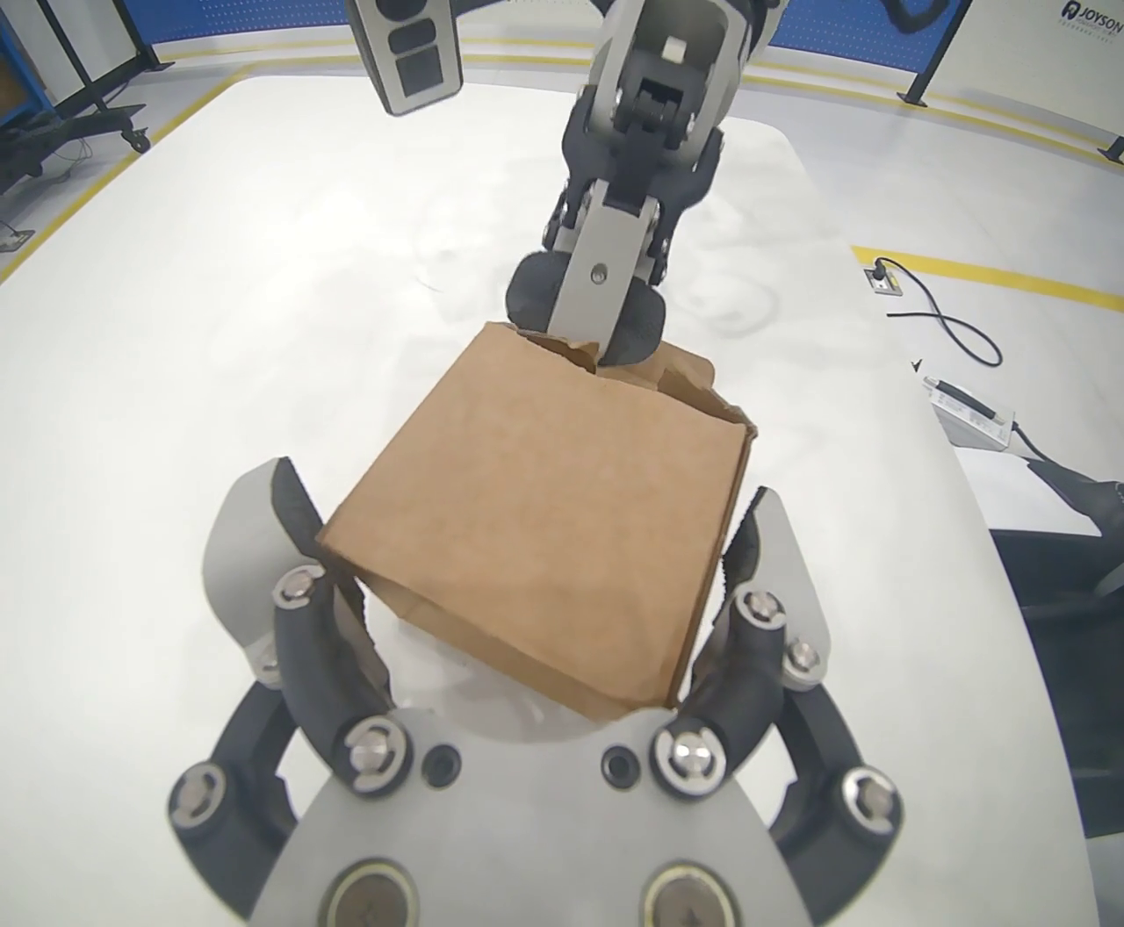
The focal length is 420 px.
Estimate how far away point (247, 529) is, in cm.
8.5
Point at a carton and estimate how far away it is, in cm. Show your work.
Pixel: (543, 502)
Edge pixels: (383, 450), (707, 589)
Span in pixels = sqrt((707 - 383)^2 + (589 - 450)^2) = 353 px
Physical span: about 8.2 cm
Distance = focal length * physical span / span in pixels = 420 * 8.2 / 353 = 9.8 cm
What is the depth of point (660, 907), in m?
0.044
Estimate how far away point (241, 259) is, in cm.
26.4
